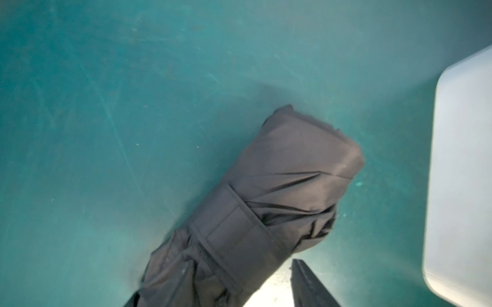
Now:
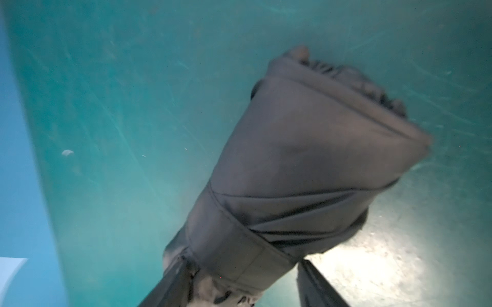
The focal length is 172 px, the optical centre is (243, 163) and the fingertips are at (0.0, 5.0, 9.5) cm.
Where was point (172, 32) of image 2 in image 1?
[210, 50]
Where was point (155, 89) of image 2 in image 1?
[176, 86]
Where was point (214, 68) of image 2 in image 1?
[241, 89]
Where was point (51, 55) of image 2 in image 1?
out of view
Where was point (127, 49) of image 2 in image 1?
[153, 42]
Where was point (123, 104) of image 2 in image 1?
[126, 87]
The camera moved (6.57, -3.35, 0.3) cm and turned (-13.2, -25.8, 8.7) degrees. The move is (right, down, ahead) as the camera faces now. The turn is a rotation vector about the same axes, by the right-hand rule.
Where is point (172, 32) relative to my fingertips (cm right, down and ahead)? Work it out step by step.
Match in image 1: (210, 50)
Lens distortion: small
Without the rotation = (210, 50) rotated by (13.2, 25.8, -8.7) degrees = (266, -15)
Shift in x = 266 - 172 = 94 px
Pixels from centre = 266 - 243 = 23 px
Depth = (focal length * move right - pixels from centre * move ahead) / shift = (172 * 6.57 - 23 * 0.3) / 94 = (1130.04 - 6.9) / 94 = 1123.14 / 94 = 11.9 cm
Right of the camera ~ -4.9 cm
Down from the camera ~ -8.5 cm
Offset = (right, down, depth) - fingertips = (-4.9, -8.5, 11.9) - (0.0, 5.0, 9.5) = (-4.9, -13.5, 2.4) cm
Would closing now pinch that exact spot? no
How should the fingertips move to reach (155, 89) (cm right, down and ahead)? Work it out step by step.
Match in image 1: (176, 86)
Lens distortion: small
Without the rotation = (176, 86) rotated by (13.2, 25.8, -8.7) degrees = (239, 48)
Shift in x = 239 - 155 = 84 px
Pixels from centre = 239 - 243 = -4 px
Depth = (focal length * move right - pixels from centre * move ahead) / shift = (172 * 6.57 - (-4) * 0.3) / 84 = (1130.04 - (-1.2)) / 84 = 1131.24 / 84 = 13.5 cm
Right of the camera ~ -6.9 cm
Down from the camera ~ -5.5 cm
Offset = (right, down, depth) - fingertips = (-6.9, -5.5, 13.5) - (0.0, 5.0, 9.5) = (-6.9, -10.5, 4.0) cm
Would closing now pinch that exact spot? no
